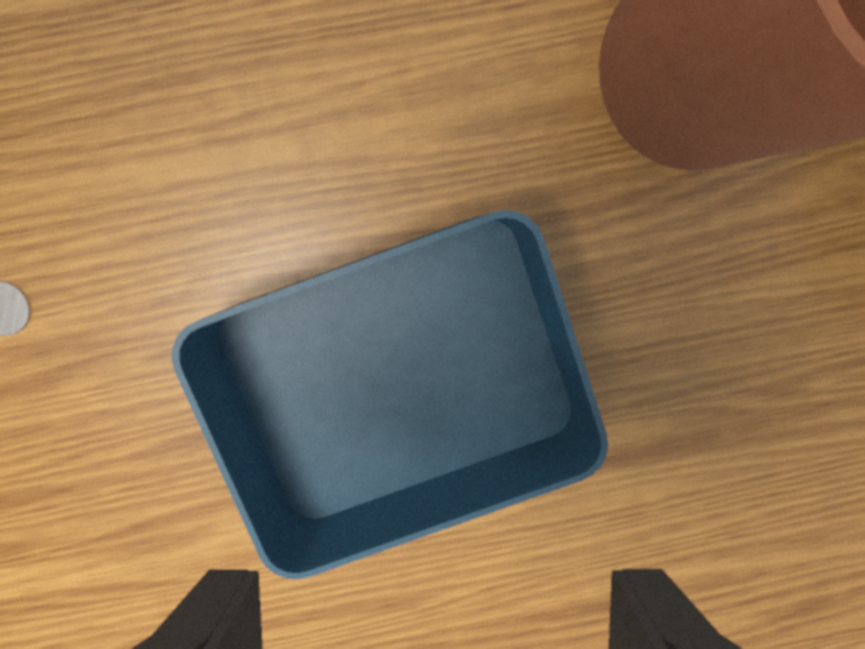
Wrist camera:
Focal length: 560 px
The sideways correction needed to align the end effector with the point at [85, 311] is 12.5 cm to the left.
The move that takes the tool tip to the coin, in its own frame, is 14.9 cm to the left, 5.1 cm up and 9.2 cm forward.
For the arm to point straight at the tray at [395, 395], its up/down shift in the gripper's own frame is 1.9 cm up.
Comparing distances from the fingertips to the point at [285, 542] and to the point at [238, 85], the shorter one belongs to the point at [285, 542].
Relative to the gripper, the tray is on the left.
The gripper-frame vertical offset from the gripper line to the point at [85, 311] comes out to 5.0 cm up.
